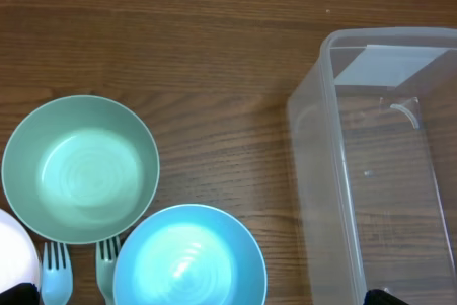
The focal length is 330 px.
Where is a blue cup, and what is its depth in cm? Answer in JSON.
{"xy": [191, 269], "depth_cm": 29.8}
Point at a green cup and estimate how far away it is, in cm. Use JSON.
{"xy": [82, 161], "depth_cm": 30.1}
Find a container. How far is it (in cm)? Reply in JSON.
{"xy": [406, 102], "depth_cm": 37.1}
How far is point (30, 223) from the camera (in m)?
0.249
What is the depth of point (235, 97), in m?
0.340
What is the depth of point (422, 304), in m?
0.328
